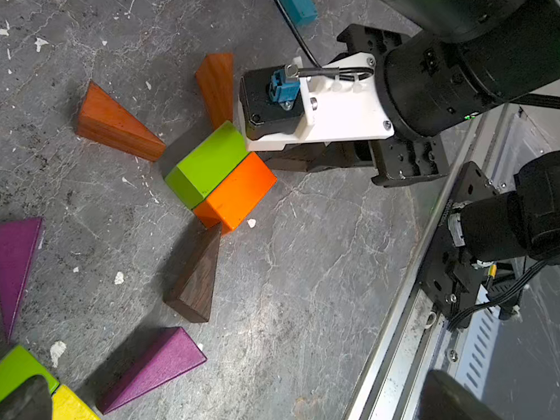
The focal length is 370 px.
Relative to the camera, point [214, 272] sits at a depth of 24.5 centimeters.
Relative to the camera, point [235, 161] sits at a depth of 27.7 centimeters.
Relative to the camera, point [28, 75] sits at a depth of 23.4 centimeters.
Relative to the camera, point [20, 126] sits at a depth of 22.4 centimeters.
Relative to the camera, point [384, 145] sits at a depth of 23.9 centimeters.
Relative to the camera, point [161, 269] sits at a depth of 25.5 centimeters.
